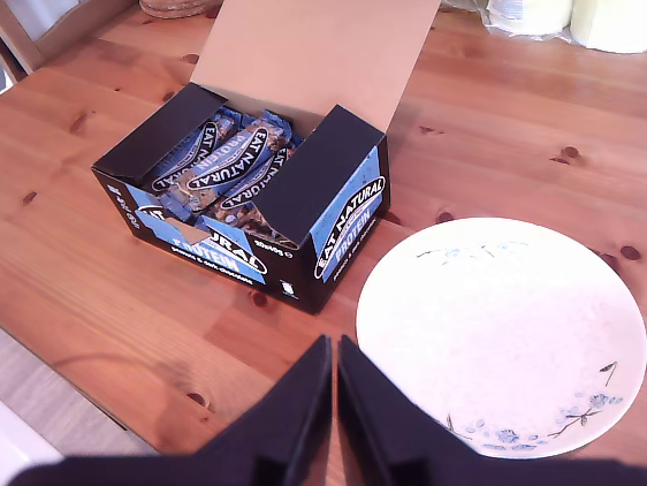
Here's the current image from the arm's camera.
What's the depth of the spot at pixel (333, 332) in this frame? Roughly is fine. Around 42 cm
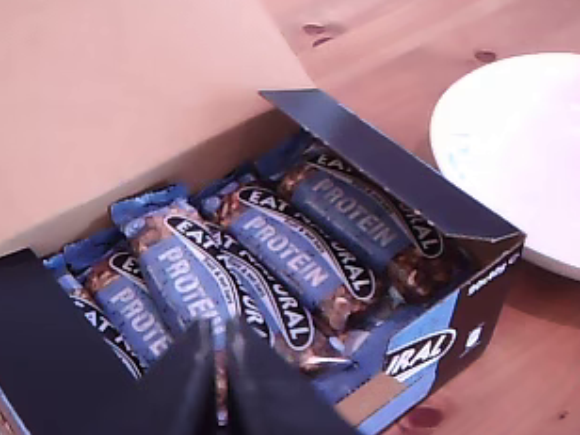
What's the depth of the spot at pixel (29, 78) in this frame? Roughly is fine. Around 41 cm
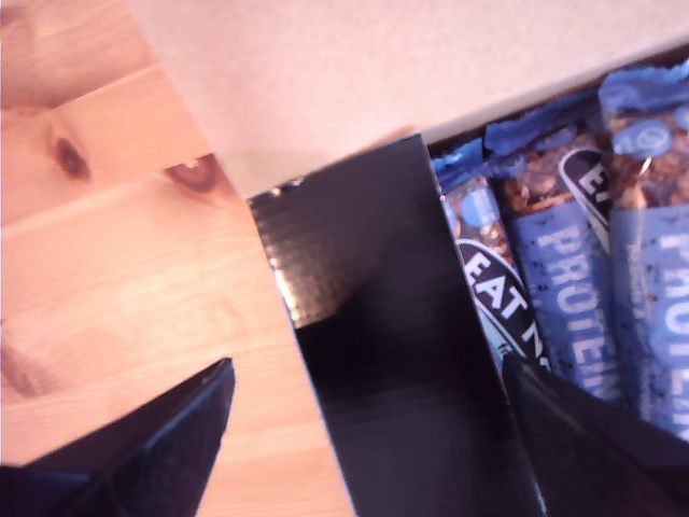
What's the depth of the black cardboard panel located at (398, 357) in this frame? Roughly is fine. Around 13 cm
